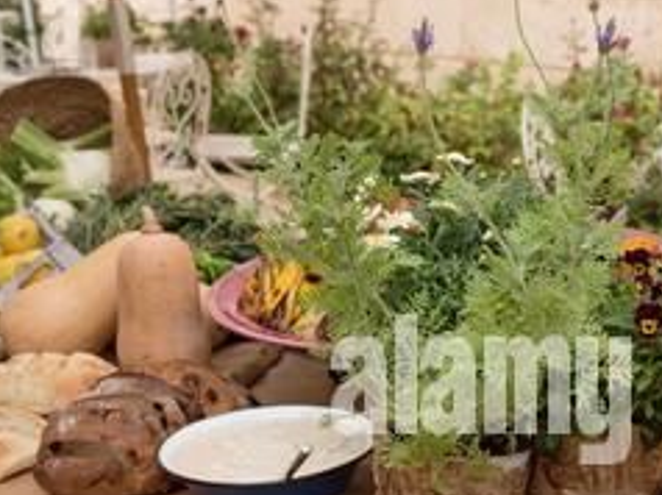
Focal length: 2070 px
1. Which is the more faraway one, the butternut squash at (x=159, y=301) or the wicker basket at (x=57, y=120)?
The wicker basket.
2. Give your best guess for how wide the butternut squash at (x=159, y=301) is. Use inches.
Roughly 3.8in.
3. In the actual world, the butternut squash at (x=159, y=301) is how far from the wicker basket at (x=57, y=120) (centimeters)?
Roughly 98.6cm.
